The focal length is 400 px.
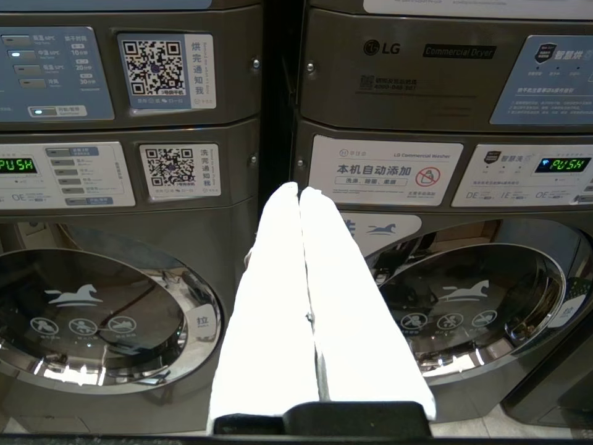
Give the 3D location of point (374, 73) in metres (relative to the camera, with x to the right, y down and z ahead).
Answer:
(0.084, -0.165, 0.461)

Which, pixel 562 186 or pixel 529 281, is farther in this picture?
pixel 529 281

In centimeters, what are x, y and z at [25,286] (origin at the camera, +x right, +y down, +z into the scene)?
(-47.4, 11.2, 66.6)

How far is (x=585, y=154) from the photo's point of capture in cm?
56.9

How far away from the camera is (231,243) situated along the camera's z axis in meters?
0.64

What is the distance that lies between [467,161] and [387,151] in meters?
0.11

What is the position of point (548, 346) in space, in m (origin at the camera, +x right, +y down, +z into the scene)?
(0.575, 0.285, 0.977)

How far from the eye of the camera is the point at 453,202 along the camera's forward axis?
60.2 cm

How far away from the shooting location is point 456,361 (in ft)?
3.14

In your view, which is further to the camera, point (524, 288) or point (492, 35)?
point (524, 288)

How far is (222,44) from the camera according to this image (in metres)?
0.43

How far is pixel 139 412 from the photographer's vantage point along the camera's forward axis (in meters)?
1.00

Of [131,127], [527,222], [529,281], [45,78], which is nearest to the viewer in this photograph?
[45,78]

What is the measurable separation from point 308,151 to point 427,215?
0.681 feet

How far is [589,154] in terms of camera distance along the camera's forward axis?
57.0cm

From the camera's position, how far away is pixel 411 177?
566 mm

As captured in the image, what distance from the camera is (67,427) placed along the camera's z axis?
102.2cm

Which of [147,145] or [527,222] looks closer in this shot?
[147,145]

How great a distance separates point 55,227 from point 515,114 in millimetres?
633

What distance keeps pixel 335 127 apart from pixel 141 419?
0.94m

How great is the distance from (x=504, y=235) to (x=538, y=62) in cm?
29.4

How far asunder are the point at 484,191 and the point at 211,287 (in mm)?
457

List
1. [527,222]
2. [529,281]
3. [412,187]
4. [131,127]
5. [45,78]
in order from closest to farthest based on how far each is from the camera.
[45,78], [131,127], [412,187], [527,222], [529,281]
